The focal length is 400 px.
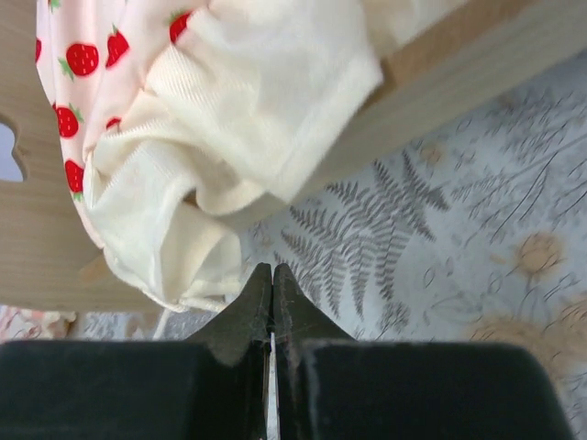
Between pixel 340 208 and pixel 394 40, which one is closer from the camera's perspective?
pixel 394 40

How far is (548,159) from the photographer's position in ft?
0.666

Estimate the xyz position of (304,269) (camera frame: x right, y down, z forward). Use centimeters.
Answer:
(0.7, 3.6, 29.0)

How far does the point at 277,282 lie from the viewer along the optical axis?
11.9 cm

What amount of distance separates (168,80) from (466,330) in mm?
190

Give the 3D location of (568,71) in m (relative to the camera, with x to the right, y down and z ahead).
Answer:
(0.137, -0.075, 0.204)

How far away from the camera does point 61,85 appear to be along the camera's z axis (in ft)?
0.616

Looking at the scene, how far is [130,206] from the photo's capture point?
156mm

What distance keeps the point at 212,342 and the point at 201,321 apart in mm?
296

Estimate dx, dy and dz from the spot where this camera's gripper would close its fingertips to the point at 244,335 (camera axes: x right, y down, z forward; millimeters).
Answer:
(-2, 4, -69)

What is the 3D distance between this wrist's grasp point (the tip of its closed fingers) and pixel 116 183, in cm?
7.3

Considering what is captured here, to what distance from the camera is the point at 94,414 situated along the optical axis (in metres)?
0.029

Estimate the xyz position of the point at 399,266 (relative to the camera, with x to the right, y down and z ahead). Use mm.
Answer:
(64, 28, 244)

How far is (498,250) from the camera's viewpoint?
8.29 inches

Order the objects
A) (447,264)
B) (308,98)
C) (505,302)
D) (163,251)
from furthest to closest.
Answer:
(447,264) → (505,302) → (163,251) → (308,98)

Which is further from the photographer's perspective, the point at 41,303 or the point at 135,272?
the point at 41,303

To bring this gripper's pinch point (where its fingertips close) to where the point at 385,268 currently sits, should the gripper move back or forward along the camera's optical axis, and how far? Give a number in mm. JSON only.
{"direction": "forward", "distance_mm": 100}

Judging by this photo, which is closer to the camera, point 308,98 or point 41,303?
point 308,98

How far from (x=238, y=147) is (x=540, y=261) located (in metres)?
0.159

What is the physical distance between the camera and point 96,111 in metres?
0.167

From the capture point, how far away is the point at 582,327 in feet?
0.601

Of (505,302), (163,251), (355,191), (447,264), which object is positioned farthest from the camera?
(355,191)

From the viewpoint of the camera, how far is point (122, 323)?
0.445 m

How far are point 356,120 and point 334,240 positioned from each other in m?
0.149

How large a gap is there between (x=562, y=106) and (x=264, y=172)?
0.540 feet

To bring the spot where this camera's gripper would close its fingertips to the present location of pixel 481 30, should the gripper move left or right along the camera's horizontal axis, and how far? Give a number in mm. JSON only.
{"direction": "right", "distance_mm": 59}

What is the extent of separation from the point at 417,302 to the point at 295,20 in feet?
0.559
